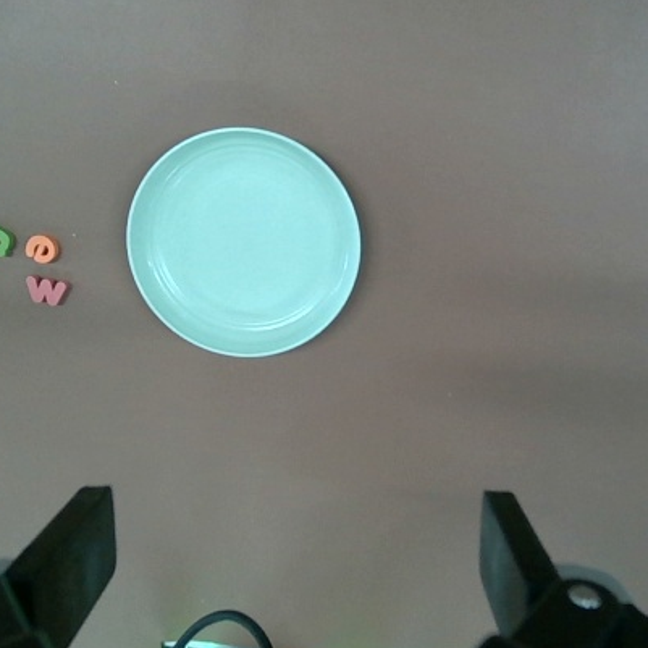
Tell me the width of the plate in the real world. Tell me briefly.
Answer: I'd estimate 19.8 cm.
